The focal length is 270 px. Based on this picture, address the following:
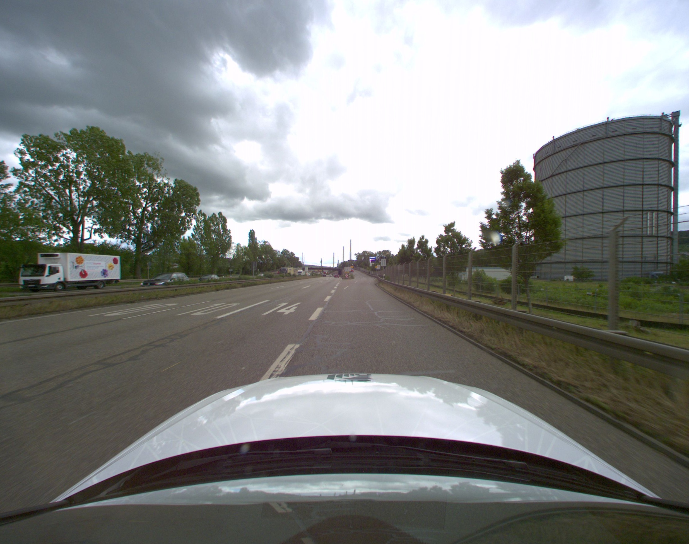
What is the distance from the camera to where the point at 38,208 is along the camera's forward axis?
36.3 meters

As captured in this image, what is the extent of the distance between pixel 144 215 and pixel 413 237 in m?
44.9

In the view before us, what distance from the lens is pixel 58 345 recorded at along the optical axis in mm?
5798

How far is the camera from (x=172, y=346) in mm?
5617

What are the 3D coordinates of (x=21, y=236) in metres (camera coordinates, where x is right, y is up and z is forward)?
(-34.76, 3.79, 29.37)

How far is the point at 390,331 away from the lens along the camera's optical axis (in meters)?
6.74

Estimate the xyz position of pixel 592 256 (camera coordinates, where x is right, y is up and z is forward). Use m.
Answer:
(4.25, 0.25, 4.60)

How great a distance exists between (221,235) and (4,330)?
77.9 m

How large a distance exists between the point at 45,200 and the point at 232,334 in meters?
48.9

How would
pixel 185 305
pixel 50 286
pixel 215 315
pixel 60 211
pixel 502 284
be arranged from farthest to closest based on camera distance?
1. pixel 60 211
2. pixel 50 286
3. pixel 185 305
4. pixel 215 315
5. pixel 502 284

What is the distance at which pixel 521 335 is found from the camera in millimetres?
5231

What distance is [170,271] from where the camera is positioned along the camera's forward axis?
6780 cm

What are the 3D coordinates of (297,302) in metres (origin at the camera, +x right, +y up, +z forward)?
(-2.36, -1.55, 13.82)

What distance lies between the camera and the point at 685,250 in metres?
3.35

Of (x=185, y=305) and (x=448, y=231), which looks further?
(x=448, y=231)

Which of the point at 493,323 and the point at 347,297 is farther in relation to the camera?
the point at 347,297

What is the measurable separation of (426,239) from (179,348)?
24578 millimetres

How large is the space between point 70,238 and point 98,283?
1280 centimetres

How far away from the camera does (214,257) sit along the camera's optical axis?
7999 cm

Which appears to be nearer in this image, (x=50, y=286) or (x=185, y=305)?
(x=185, y=305)

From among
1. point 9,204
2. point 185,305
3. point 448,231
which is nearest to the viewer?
point 185,305

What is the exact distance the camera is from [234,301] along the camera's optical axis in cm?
1473

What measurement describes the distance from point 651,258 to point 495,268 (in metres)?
4.05
